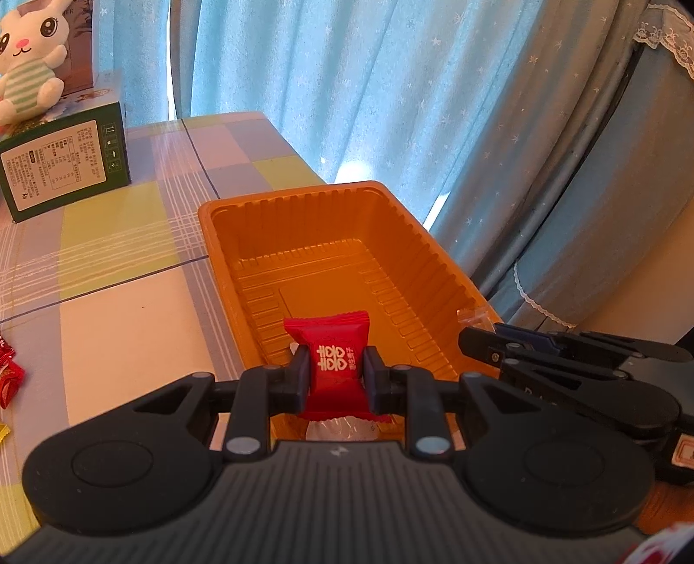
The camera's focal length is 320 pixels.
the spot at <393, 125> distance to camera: 778 millimeters
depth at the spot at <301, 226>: 349 millimeters
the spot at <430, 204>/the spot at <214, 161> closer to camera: the spot at <214, 161>
